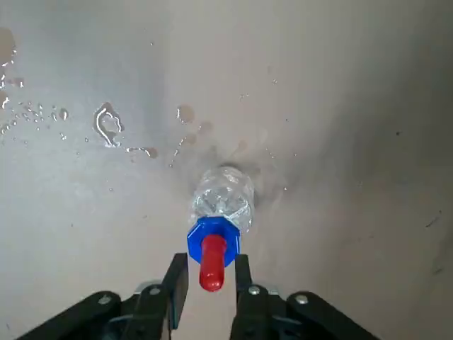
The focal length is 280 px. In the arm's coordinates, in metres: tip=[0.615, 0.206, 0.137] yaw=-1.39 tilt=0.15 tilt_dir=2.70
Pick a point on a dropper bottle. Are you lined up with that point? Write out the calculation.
Dropper bottle: at (220, 202)
Spot straight below the gripper: (212, 267)
Error right in the picture ≈ -0.003 m
Error up in the picture ≈ 0.013 m
Picture right, in the arm's axes = (cos(yaw), sin(yaw)) = (cos(-1.39), sin(-1.39)) = (0.180, -0.984)
Picture up, in the arm's axes = (-sin(yaw), cos(yaw)) = (0.984, 0.180)
Move = error right × picture right + error up × picture up = -0.003 × (0.180, -0.984) + 0.013 × (0.984, 0.180) = (0.012, 0.005) m
Target = tip + move = (0.615, 0.206) + (0.012, 0.005) = (0.627, 0.211) m
Distance to move = √(0.012² + 0.005²) = 0.013 m
Lined up (within 0.02 m)? 0.013 < 0.02, so yes
